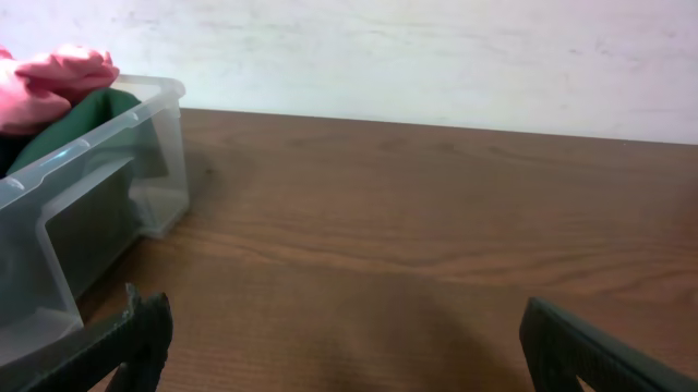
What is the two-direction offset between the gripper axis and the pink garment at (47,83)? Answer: You'd move 0.241 m to the left and 0.036 m up.
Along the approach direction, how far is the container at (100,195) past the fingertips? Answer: 0.180 m along the approach axis.
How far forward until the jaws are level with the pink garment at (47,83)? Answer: That'd be 0.219 m.
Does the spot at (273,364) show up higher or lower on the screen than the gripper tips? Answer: The spot at (273,364) is lower in the 2D image.
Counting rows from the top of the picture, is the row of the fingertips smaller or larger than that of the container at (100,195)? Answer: The row number is larger for the fingertips.
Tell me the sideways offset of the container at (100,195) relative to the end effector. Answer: It comes to 0.196 m to the left.
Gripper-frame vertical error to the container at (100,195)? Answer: For the arm to point straight at the container at (100,195), its up/down shift in the gripper frame is 0.045 m down.
